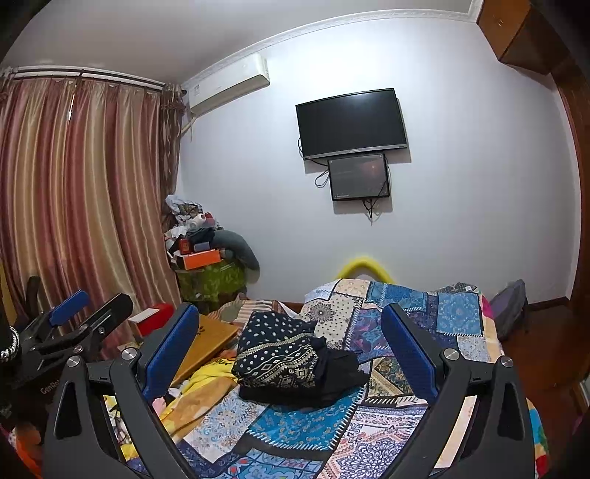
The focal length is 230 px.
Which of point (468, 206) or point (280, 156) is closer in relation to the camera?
point (468, 206)

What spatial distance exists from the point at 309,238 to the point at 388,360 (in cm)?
126.3

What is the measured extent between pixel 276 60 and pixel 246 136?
74.0cm

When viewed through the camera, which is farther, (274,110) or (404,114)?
(274,110)

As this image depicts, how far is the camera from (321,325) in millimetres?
725

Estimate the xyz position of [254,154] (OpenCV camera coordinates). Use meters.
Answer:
(-0.262, -0.718, 1.715)

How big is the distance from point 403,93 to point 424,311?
1394 millimetres

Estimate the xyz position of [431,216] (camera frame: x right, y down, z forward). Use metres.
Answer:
(0.956, -0.186, 1.291)

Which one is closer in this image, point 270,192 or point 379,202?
point 379,202

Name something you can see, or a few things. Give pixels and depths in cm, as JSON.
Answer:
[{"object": "wooden board", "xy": [206, 343], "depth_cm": 83.4}]

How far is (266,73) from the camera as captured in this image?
1.46 meters

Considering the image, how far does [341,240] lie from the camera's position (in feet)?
5.23

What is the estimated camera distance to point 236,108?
1.69 meters

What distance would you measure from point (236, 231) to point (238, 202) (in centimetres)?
25.4

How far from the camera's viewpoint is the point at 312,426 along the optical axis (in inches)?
14.84

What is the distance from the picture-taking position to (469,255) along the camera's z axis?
1214 millimetres

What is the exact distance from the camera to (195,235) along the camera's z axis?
5.311 ft

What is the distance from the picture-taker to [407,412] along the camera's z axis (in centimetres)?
31.8
